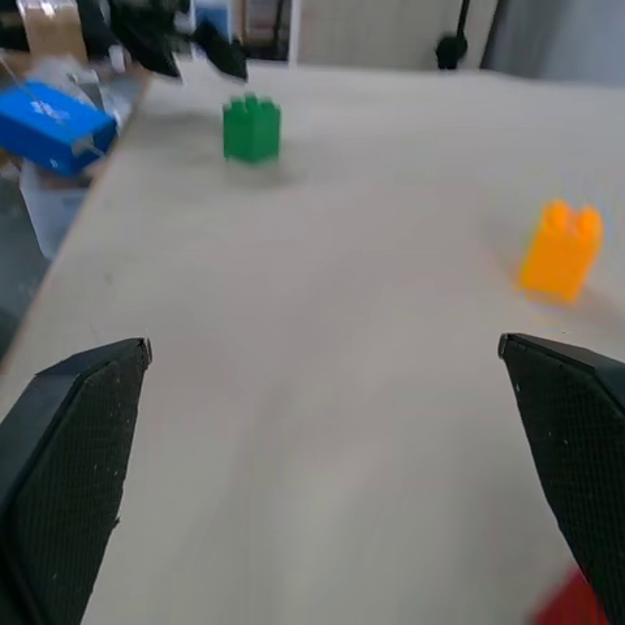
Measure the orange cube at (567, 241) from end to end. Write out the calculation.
True size ≈ 4.6 cm
Endpoints: (547, 295), (578, 212)
Size in pixels = √((578 − 547)² + (295 − 212)²) = 89 px
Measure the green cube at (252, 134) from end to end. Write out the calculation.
True size ≈ 4.8 cm
Endpoints: (252, 95), (252, 163)
Size in pixels = 163 − 95 = 68 px
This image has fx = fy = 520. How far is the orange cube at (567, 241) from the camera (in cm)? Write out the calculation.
Distance = focal length × true size / size in pixels = 520 × 4.6 / 89 = 26.9 cm
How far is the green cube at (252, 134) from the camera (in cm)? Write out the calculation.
Distance = focal length × true size / size in pixels = 520 × 4.8 / 68 = 36.7 cm
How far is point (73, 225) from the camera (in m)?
0.306
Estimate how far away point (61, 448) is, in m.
0.065
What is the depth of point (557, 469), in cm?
8.2
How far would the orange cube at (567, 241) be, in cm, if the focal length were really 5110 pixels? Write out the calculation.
Distance = focal length × true size / size in pixels = 5110 × 4.6 / 89 = 264.1 cm
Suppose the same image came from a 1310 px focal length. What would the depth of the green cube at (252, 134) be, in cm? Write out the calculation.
Distance = focal length × true size / size in pixels = 1310 × 4.8 / 68 = 92.5 cm
